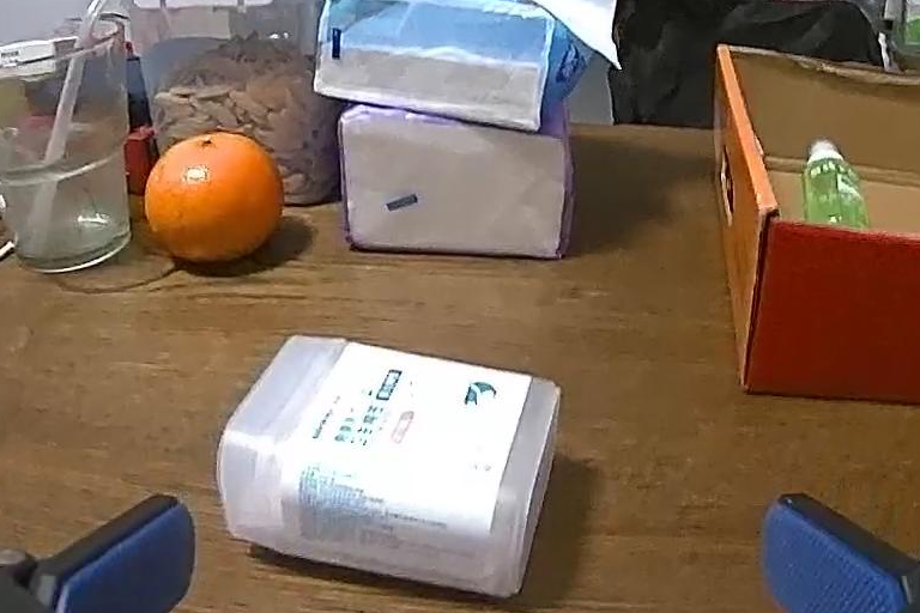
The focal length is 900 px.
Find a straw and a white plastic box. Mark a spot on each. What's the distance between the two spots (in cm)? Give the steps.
Straw: pixel (71, 87), depth ≈ 37.1 cm
White plastic box: pixel (391, 465), depth ≈ 22.3 cm
Gap across the image ≈ 21.2 cm
Depth gap = 37.1 - 22.3 = 14.8 cm
Distance = √(gap across the image² + depth gap²) = √(21.2² + 14.8²) = 25.9 cm
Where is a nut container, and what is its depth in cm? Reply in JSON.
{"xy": [235, 72], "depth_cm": 42.4}
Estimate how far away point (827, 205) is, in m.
0.39
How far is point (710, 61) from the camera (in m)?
1.47
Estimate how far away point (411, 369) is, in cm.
25.7
